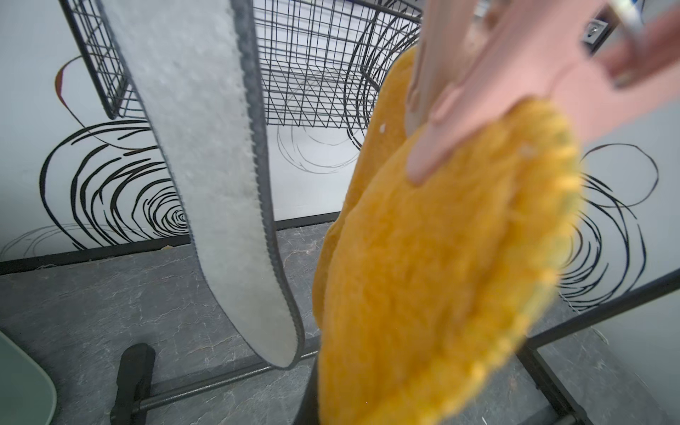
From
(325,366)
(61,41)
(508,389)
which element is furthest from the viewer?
(508,389)

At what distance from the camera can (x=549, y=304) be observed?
50.3cm

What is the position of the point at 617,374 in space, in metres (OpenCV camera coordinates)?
(0.512, 0.272, 0.431)

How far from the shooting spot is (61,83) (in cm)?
26.8

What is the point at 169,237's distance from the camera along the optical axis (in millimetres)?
446

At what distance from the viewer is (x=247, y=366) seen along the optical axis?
0.326 m

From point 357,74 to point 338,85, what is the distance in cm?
3.6

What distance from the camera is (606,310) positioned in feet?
1.007

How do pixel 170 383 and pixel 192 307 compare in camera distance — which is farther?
pixel 192 307

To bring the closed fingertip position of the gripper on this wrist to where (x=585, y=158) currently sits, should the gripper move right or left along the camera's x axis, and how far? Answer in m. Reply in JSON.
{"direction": "right", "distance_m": 0.532}

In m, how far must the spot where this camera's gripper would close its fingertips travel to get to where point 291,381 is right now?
0.290

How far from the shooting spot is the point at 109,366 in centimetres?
29.9

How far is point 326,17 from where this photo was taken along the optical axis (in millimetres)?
293

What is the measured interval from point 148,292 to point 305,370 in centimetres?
26.4

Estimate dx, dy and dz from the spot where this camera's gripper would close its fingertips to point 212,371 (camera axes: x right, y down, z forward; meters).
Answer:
(-0.167, 0.144, 0.220)

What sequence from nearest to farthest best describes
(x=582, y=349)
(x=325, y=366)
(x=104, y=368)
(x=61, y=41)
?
(x=325, y=366)
(x=61, y=41)
(x=104, y=368)
(x=582, y=349)

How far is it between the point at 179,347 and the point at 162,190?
0.232 meters

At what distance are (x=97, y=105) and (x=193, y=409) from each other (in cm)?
37.1

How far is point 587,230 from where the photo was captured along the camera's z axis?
51.9cm

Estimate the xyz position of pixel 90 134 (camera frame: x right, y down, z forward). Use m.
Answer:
(-0.324, -0.099, 0.311)

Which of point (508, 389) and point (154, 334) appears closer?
point (154, 334)

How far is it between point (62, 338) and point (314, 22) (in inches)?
19.60

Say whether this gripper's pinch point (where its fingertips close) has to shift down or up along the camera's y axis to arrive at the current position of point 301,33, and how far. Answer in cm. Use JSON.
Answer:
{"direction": "up", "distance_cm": 26.8}

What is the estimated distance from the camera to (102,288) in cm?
35.4

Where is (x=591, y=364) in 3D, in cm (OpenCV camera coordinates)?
(46.6, 25.7, 43.3)

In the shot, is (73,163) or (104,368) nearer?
(104,368)

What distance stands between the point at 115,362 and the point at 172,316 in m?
0.073
